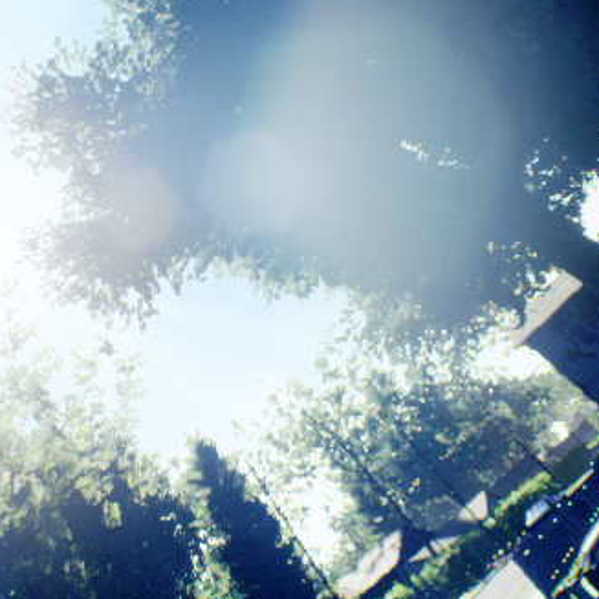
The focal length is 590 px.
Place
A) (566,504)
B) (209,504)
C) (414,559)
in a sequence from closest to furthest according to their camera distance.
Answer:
(566,504) → (209,504) → (414,559)

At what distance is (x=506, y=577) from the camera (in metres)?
36.7

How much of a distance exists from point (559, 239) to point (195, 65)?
49.1 feet

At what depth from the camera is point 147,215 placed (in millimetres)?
18728

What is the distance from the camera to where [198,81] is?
2274 cm

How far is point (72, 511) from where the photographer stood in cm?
5256

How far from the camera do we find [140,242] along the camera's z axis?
19264 mm

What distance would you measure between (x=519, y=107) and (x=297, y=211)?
28.1 feet

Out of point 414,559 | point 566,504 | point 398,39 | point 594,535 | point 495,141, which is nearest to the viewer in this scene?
point 594,535

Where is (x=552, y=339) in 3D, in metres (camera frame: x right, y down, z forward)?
(14.71, 1.82, 40.10)

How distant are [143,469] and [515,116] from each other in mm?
22960

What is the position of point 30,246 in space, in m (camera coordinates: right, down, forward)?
(-11.28, -2.23, 22.91)

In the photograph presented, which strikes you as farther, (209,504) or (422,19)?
(209,504)

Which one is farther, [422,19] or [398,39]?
[398,39]

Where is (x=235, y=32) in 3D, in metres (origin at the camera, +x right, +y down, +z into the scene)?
(-2.14, -9.10, 18.58)

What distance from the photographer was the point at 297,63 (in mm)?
18878

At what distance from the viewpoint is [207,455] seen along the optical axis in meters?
46.9

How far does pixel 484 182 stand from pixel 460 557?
3897 cm

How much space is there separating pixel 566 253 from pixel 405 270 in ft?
22.0

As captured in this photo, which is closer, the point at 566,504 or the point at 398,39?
the point at 398,39

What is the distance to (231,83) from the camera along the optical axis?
19.4 m

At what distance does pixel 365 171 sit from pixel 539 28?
29.4ft

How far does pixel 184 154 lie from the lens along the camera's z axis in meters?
21.4
